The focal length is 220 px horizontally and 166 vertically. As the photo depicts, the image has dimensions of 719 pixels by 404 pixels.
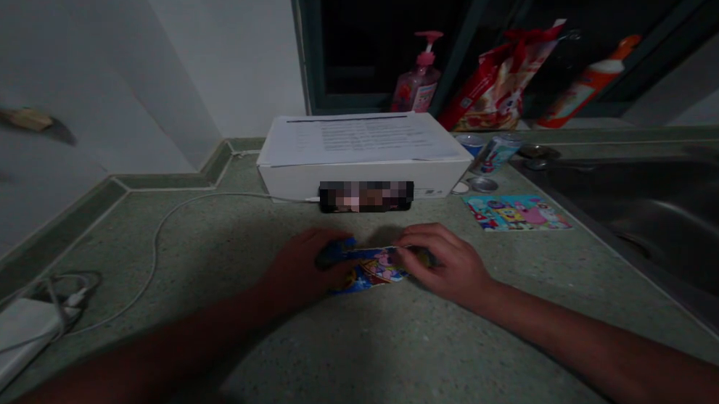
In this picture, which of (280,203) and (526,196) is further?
(526,196)

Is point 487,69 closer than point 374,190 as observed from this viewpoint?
No

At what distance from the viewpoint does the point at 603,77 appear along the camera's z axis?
0.515 m

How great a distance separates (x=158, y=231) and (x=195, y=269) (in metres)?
0.131

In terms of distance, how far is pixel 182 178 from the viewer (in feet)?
1.370

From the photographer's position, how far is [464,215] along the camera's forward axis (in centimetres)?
43.9

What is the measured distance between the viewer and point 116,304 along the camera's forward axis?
278mm

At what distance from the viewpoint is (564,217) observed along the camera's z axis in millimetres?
453

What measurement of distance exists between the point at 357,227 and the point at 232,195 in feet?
0.890

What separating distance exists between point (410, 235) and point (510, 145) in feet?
1.152

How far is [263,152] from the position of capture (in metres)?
0.353

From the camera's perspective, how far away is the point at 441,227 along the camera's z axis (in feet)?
0.892

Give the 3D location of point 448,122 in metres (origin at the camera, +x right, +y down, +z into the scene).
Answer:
(0.231, -0.279, 0.606)

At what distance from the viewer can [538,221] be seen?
0.441m

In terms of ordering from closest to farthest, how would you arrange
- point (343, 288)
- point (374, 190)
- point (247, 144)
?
point (343, 288), point (374, 190), point (247, 144)

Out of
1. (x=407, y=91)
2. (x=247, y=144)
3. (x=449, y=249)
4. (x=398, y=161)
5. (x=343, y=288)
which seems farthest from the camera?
(x=247, y=144)

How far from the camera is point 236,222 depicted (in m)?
0.386

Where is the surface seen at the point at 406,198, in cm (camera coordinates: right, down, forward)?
(8.2, -0.9, 42.3)

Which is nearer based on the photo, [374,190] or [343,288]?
[343,288]

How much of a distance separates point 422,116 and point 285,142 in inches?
12.13

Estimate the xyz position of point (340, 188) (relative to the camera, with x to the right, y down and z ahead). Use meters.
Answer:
(-0.034, -0.032, 0.383)

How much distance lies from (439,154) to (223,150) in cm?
46.9

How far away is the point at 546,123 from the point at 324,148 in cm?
62.8
